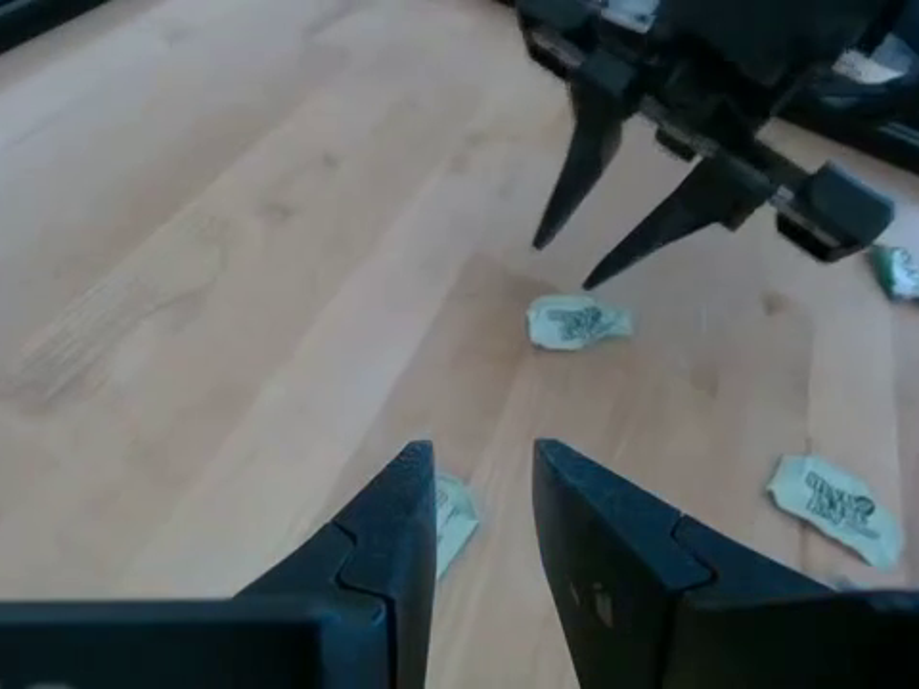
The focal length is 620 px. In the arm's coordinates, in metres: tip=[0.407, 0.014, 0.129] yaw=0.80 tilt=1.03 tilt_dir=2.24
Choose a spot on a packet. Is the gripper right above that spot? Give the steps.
Packet: pixel (454, 521)
Where the gripper would land: (370, 635)
Gap right in the picture: about 0.030 m
Gap up in the picture: about 0.041 m
Picture right, in the arm's axes = (cos(yaw), sin(yaw)) = (cos(0.80), sin(0.80)) = (0.697, 0.717)
Picture up, in the arm's axes = (-sin(yaw), cos(yaw)) = (-0.717, 0.697)
Move = gap right * picture right + gap up * picture up = 0.030 * (0.697, 0.717) + 0.041 * (-0.717, 0.697) = (-0.008, 0.050) m
Target = tip + move = (0.407, 0.014) + (-0.008, 0.050) = (0.399, 0.064) m
Length of the move = sqrt((-0.008)^2 + 0.050^2) = 0.051 m
Lined up (within 0.02 m)? 0.051 >= 0.02, so no
